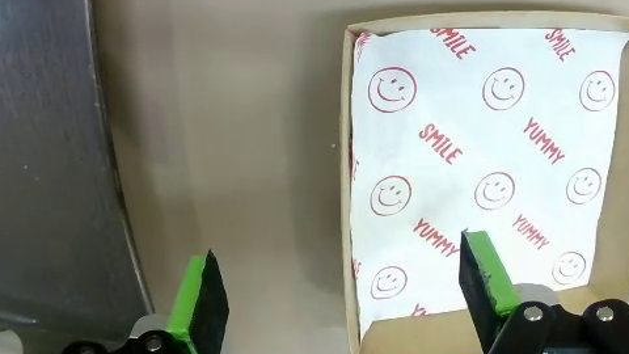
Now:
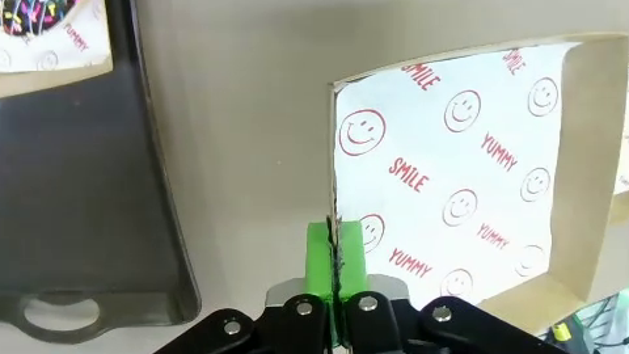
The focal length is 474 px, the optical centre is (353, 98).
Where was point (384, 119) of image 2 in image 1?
moved
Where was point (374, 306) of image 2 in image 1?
on the gripper
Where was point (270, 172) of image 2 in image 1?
[315, 161]
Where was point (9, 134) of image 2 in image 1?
out of view
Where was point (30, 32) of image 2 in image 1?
out of view
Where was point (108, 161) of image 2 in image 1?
[27, 116]
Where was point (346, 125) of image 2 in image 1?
moved
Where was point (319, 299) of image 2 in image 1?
on the gripper
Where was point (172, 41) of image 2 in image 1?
out of view
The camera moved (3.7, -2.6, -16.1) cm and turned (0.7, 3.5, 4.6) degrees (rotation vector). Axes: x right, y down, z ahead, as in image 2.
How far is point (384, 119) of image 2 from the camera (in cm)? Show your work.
Same point in image 1: it moved, so can't triangulate
Estimated depth ≈ 16.1 cm
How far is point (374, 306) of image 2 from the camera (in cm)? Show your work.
Same point in image 1: it moves with the camera, so can't triangulate
Estimated depth ≈ 9.8 cm
